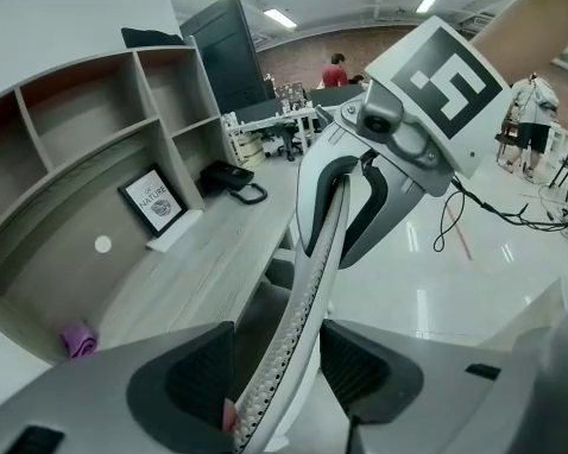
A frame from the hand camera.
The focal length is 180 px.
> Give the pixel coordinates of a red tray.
Can't see any red tray.
